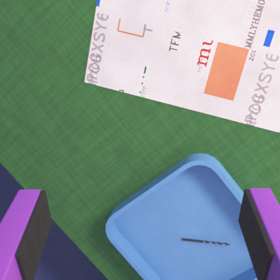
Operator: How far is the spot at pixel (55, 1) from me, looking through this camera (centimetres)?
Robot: 36.9
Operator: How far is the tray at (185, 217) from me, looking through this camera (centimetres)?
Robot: 41.0
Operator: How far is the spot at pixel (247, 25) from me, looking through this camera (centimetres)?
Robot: 33.7
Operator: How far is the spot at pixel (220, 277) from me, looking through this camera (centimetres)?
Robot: 42.5
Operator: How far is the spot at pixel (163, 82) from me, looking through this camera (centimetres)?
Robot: 37.0
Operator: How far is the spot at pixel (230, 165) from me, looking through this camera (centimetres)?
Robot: 38.3
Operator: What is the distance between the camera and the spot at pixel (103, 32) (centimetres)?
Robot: 36.8
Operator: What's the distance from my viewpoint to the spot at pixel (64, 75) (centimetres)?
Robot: 39.1
